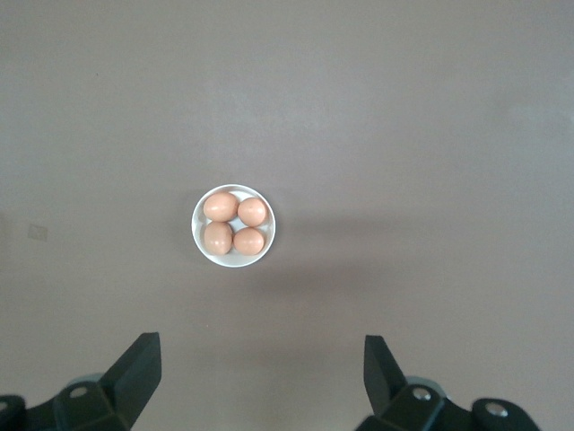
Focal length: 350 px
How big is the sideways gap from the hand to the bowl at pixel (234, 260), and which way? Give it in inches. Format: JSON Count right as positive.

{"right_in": -2.6}

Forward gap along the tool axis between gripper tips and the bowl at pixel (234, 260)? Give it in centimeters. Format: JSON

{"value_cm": 34.0}

